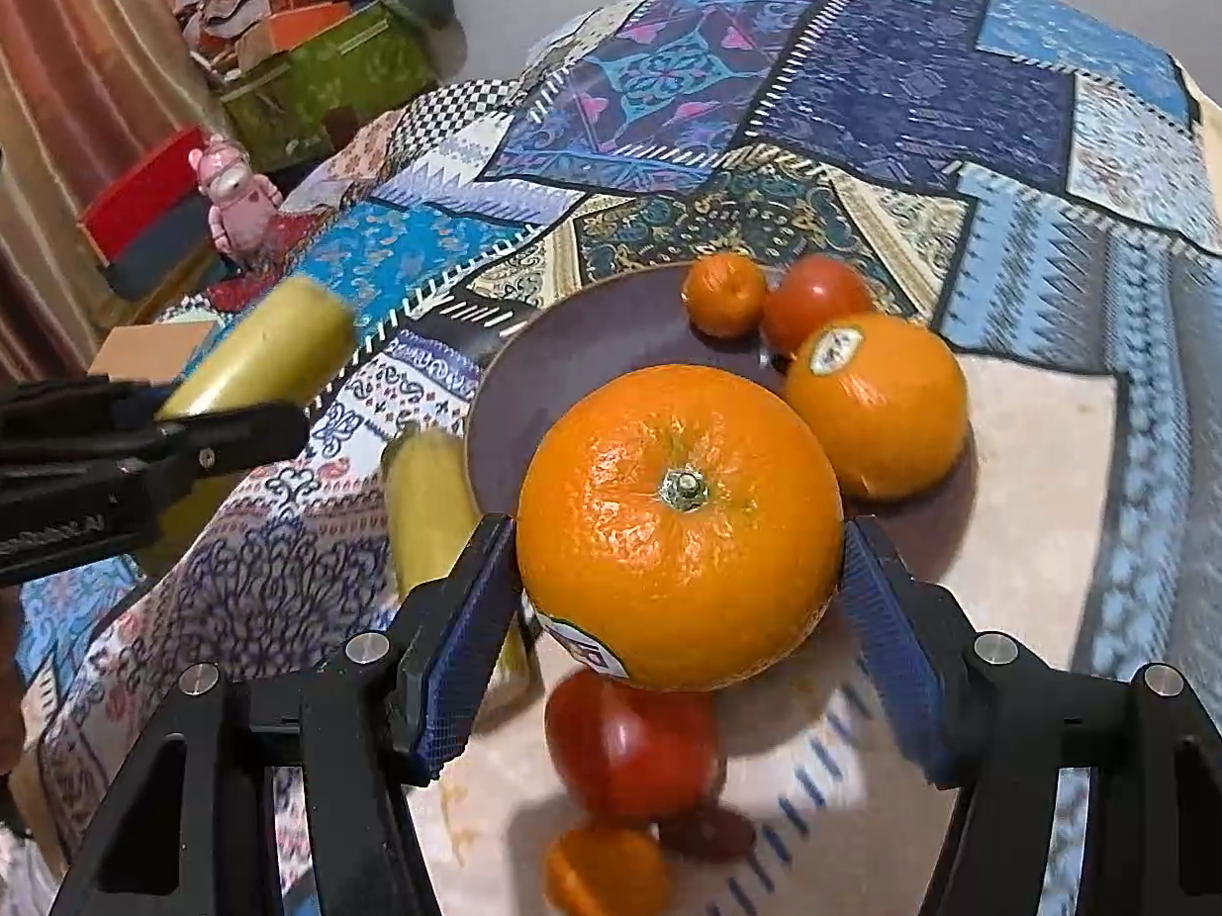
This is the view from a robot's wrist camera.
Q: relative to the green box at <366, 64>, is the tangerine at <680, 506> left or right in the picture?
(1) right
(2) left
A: (1)
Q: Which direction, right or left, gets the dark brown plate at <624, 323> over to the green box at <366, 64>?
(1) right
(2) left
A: (2)
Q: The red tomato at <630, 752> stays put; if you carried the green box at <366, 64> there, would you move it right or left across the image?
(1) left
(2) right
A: (2)
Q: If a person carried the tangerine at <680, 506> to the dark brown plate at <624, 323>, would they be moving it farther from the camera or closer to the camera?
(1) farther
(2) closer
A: (1)
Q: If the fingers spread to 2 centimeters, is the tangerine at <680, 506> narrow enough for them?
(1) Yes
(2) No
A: (2)
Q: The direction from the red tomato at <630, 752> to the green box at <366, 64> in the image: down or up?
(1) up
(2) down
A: (1)
